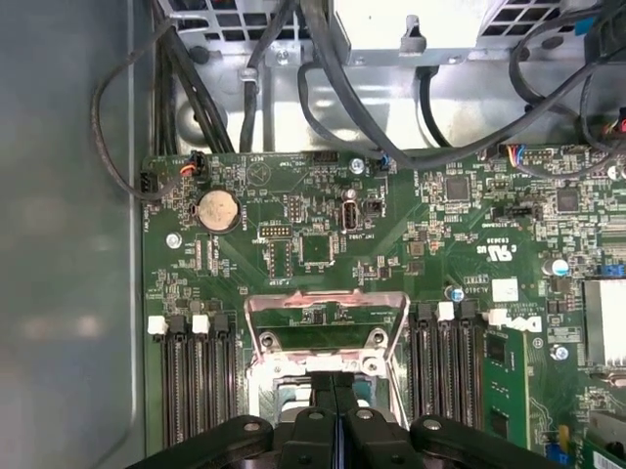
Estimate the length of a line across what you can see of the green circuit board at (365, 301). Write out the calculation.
True size ≈ 22.5 cm
Edges: (144, 302), (583, 301)
Size in pixels = sqrt((583 - 144)^2 + (302 - 301)^2) = 439 px
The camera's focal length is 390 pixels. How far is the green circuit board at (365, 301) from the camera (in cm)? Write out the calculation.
Distance from the camera = focal length * true size / size in pixels = 390 * 22.5 / 439 = 20.0 cm
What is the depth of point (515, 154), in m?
0.182
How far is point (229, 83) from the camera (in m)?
0.219
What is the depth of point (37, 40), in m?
0.123
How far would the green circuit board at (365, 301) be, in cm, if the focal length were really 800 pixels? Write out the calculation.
Distance from the camera = focal length * true size / size in pixels = 800 * 22.5 / 439 = 41.0 cm
